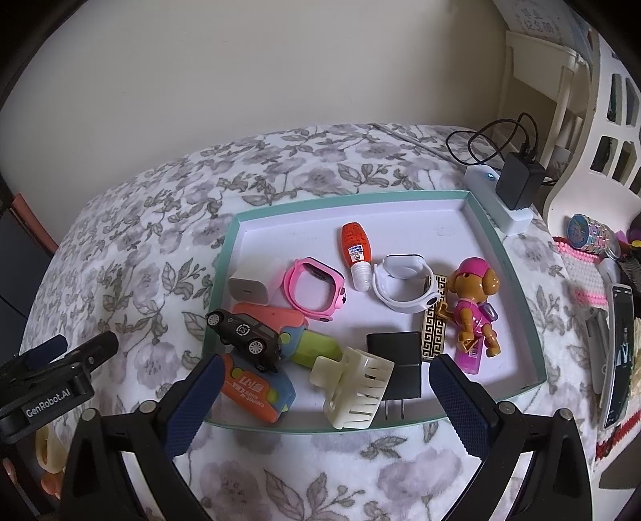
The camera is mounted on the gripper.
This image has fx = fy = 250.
What distance separates the shallow teal-rimmed white tray seen at (513,282) from the camera? Use mm. 187mm
Report the point-to-point distance between the black toy car seen at (244,334) and the pink smartwatch seen at (316,292). Use mm. 88mm
what's the real distance point (357,191) to the orange glue bottle seen at (356,250)
Use mm. 120mm
how far past the pink-clad toy puppy seen at (474,300) is point (301,136), depth-wise
Use mm. 253mm
Judging from the image, how far is the shallow teal-rimmed white tray seen at (513,282) from the pink-clad toy puppy seen at (474,300)? Use mm. 66mm
Looking at this photo, is the orange glue bottle seen at (356,250) farther from the camera than the black toy car seen at (244,334)? yes
Of the orange carrot-print case seen at (256,390) and the pink smartwatch seen at (316,292), which sits deeper in the scene? the pink smartwatch
